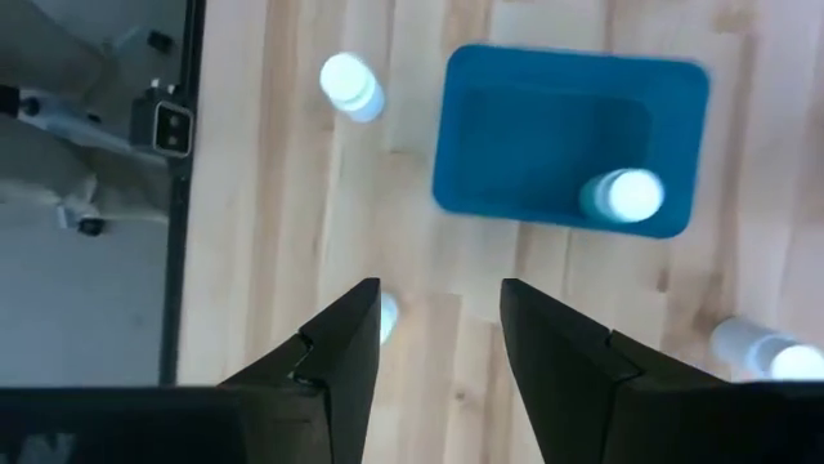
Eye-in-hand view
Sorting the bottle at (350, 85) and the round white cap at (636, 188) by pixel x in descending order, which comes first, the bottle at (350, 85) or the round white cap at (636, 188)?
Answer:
The round white cap
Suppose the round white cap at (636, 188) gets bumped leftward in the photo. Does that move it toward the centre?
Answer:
Yes
